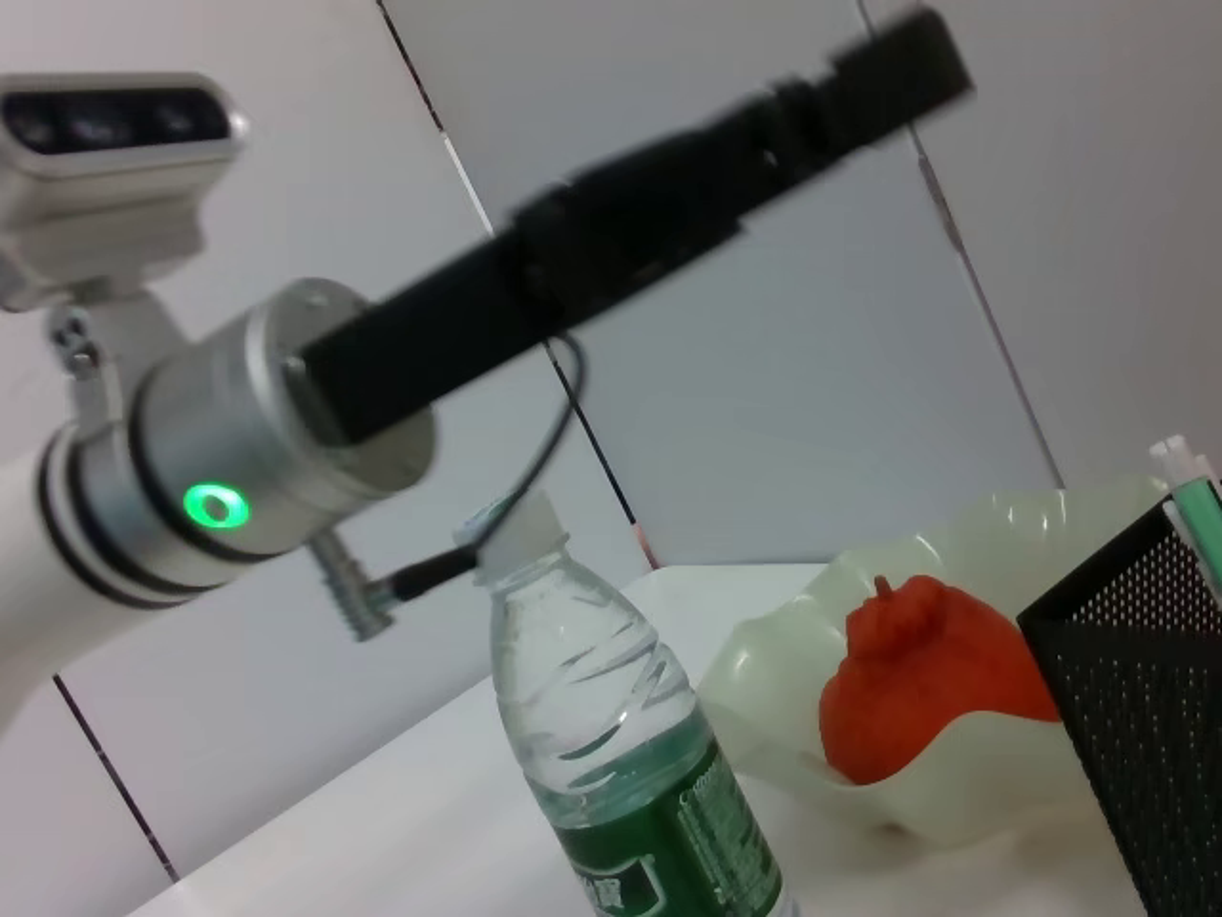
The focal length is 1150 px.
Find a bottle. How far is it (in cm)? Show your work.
Position in the image: (631, 778)
Edge pixels: (525, 772), (691, 691)
Size in pixels = √((691 - 525)² + (772 - 691)²) = 185 px
Actual size ≈ 5.7 cm
Distance from the camera = focal length · actual size / size in pixels = 1150 · 5.7 / 185 = 35.4 cm
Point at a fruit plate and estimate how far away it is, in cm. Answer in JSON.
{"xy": [995, 772], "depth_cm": 35.6}
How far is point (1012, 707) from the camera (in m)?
0.415
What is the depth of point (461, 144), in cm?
85.7
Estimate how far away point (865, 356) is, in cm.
63.9
